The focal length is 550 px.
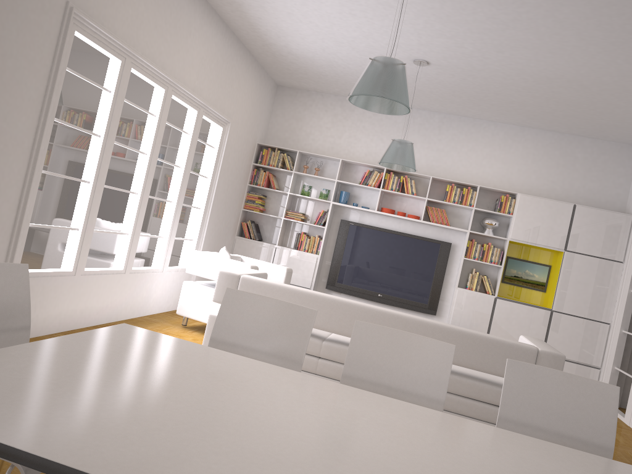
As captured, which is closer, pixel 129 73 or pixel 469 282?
pixel 129 73

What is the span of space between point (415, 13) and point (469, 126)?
3354mm

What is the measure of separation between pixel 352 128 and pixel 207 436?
7.43m

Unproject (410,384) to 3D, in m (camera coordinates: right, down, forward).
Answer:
(0.43, 0.72, 2.48)

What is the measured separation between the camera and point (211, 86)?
6.45 meters

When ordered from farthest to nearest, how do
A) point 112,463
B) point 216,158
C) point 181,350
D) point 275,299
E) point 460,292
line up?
point 460,292 > point 216,158 > point 275,299 > point 181,350 > point 112,463

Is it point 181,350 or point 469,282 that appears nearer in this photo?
point 181,350

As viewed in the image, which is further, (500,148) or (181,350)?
(500,148)

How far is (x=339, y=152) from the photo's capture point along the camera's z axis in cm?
849

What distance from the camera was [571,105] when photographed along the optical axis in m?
6.63

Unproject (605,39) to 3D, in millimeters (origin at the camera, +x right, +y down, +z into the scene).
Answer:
(2525, -1618, 4768)

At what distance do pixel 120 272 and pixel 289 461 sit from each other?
14.6ft

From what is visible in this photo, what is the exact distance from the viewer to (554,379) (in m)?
2.43

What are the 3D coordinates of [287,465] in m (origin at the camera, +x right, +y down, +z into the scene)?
(-0.07, 0.57, 1.31)

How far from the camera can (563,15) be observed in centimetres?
452

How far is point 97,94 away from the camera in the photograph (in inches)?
179

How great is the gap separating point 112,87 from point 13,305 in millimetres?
3124

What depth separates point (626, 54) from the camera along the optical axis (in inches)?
195

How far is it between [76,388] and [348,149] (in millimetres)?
7245

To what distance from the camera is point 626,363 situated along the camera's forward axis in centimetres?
695

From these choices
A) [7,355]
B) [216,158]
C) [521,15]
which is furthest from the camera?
[216,158]

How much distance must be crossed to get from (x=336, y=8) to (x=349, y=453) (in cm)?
478

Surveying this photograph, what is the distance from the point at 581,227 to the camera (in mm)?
7366
